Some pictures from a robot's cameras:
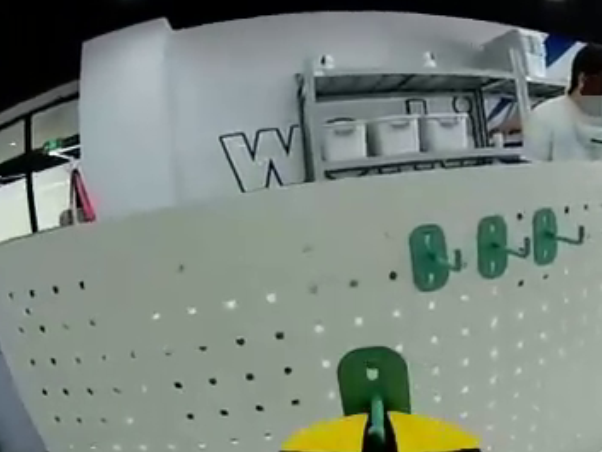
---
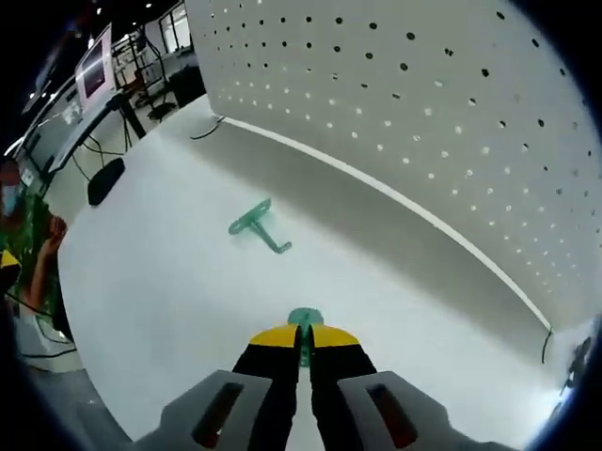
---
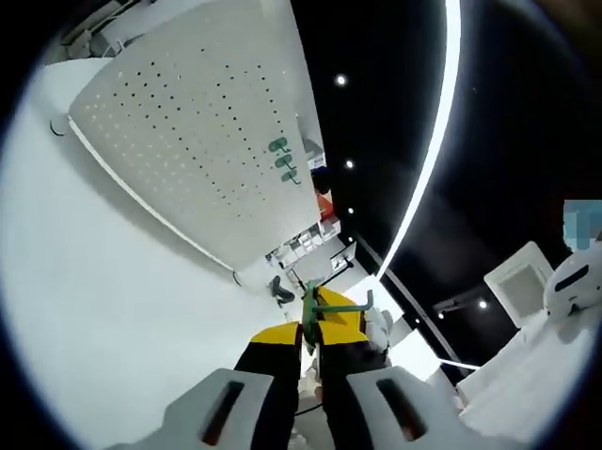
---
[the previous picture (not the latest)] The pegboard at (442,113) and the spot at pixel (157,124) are 2957 mm apart.
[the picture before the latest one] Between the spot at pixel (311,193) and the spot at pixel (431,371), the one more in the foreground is the spot at pixel (431,371).
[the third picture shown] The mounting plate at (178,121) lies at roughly 251 mm from the camera.
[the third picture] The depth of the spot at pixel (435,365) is 3838 mm.
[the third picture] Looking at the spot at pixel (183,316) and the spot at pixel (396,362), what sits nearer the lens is the spot at pixel (183,316).
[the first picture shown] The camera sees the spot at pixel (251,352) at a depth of 222 mm.
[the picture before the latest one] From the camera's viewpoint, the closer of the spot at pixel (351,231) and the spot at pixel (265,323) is the spot at pixel (265,323).
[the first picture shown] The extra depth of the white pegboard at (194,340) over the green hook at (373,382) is 103 mm.
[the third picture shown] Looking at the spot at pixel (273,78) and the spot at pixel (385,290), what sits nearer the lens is the spot at pixel (273,78).
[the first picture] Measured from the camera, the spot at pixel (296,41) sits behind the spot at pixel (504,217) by 2304 mm.
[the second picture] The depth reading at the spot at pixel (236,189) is 195 mm.
